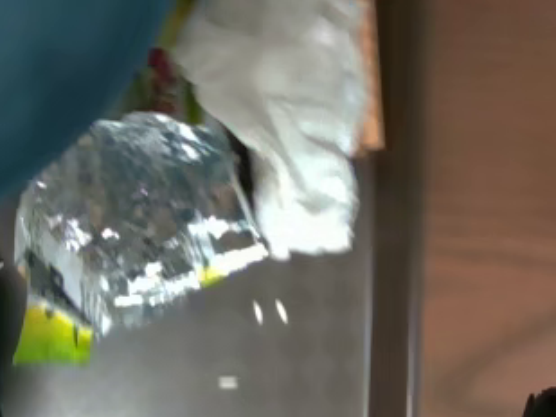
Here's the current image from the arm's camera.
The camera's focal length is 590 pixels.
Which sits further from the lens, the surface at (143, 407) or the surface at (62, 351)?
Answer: The surface at (143, 407).
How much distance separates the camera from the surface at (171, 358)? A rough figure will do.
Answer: 206mm.
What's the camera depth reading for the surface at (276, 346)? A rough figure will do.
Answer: 217mm.
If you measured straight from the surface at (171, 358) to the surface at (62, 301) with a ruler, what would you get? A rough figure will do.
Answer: 68mm.
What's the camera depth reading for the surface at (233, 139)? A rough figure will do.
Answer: 185mm.
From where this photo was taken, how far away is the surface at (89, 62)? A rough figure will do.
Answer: 172mm.
